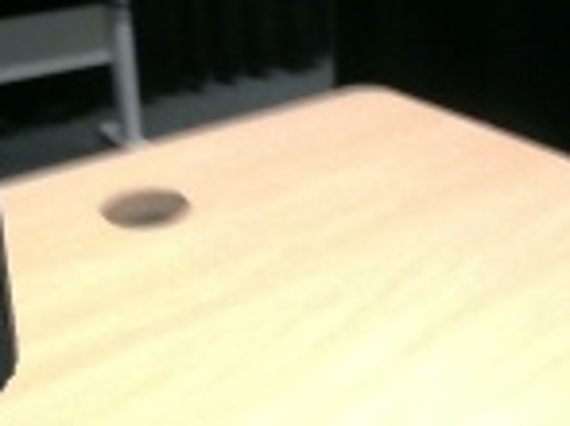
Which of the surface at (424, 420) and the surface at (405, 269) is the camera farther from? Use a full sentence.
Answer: Of the surface at (424, 420) and the surface at (405, 269), the more remote from the camera is the surface at (405, 269).
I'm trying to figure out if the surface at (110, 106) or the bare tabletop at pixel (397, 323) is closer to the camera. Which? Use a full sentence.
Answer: When the surface at (110, 106) and the bare tabletop at pixel (397, 323) are compared by distance to the camera, the closer is the bare tabletop at pixel (397, 323).
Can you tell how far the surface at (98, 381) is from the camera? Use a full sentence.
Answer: Measured from the camera, the surface at (98, 381) is 361 millimetres away.
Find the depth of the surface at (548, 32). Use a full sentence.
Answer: The surface at (548, 32) is at a depth of 1570 millimetres.
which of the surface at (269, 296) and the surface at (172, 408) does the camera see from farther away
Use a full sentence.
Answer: Measured from the camera, the farther of the surface at (269, 296) and the surface at (172, 408) is the surface at (269, 296).
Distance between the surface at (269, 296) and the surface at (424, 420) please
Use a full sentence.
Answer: The Euclidean distance from the surface at (269, 296) to the surface at (424, 420) measures 110 millimetres.
